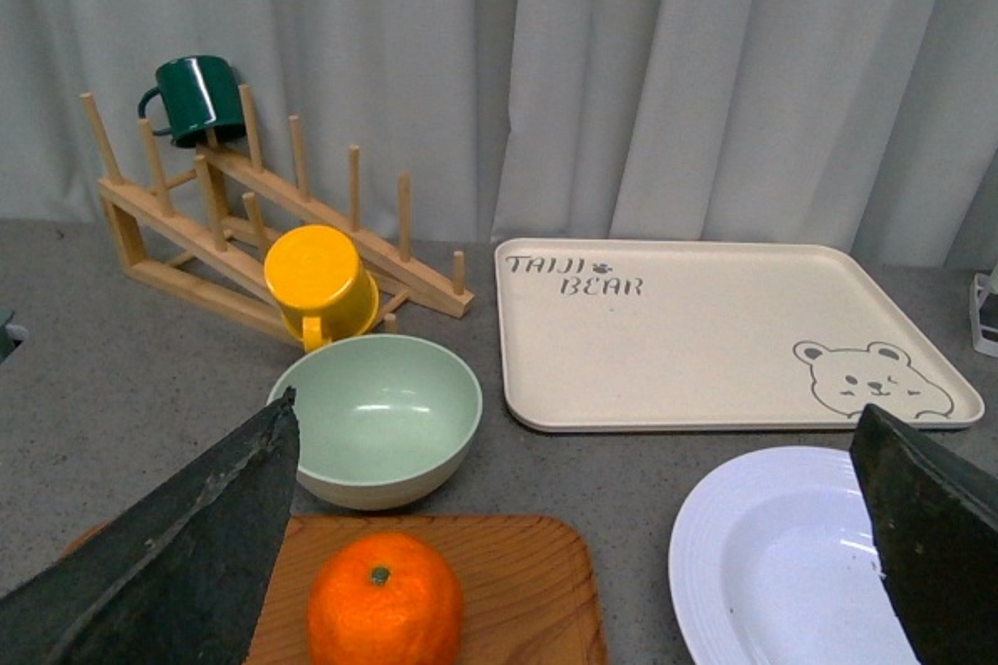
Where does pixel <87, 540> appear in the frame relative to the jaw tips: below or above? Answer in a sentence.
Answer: Pixel <87, 540> appears below the jaw tips in the frame.
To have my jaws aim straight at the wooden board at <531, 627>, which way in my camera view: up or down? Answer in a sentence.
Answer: Judging by the wrist camera, the tool tip reaches alignment with the wooden board at <531, 627> by moving down.
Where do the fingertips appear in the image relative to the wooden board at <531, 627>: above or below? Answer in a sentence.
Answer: The fingertips appear above the wooden board at <531, 627> in the image.
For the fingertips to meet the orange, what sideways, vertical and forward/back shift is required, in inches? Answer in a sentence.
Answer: My fingers reach the orange once I move 2.6 in left, 7.7 in down and 4.4 in forward.
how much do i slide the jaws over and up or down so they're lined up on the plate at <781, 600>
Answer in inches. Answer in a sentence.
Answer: Aiming the tool tip at the plate at <781, 600> without moving forward requires 5.8 in right and 10.9 in down.
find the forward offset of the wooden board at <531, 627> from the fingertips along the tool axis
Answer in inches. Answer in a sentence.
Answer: The gripper's remaining advance to be level with the wooden board at <531, 627> is 5.7 in.
